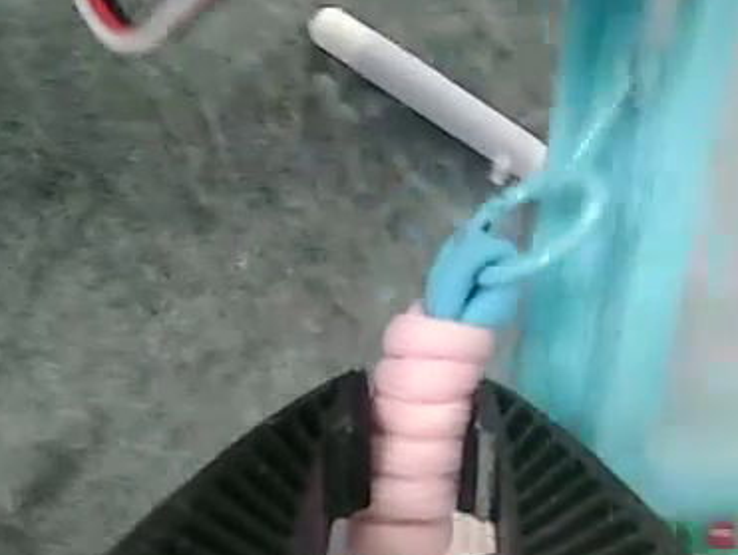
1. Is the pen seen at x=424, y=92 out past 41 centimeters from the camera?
no
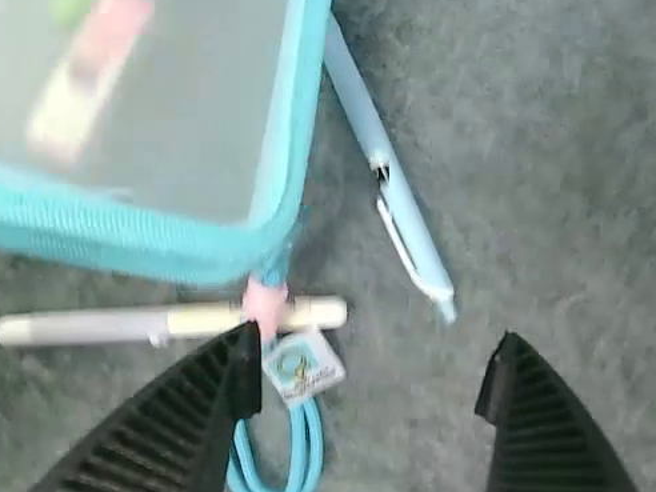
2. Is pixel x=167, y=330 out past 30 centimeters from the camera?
no
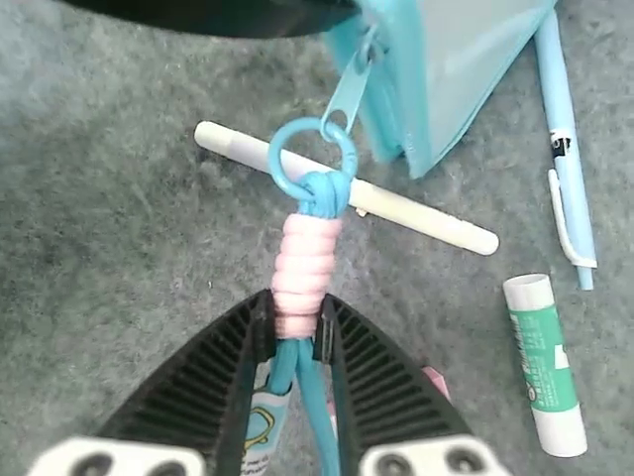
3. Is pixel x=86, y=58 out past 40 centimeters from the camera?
no
